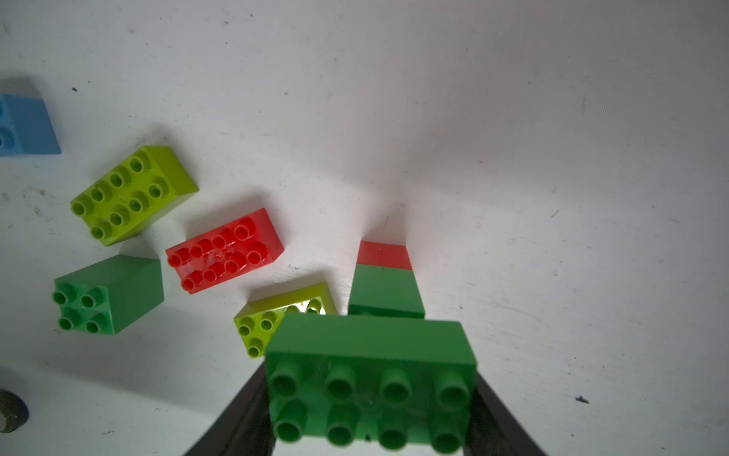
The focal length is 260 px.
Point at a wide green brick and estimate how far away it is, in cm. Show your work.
Pixel: (104, 295)
Edge pixels: (97, 263), (123, 329)
Span in the image = sqrt((123 - 97)^2 + (329 - 263)^2) = 71 px
Physical span ≈ 4.4 cm
Distance from the camera = focal length * physical span / span in the image = 260 * 4.4 / 71 = 16.1 cm
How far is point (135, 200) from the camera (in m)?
0.155
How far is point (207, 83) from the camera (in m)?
0.155
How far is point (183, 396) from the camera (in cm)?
21.6
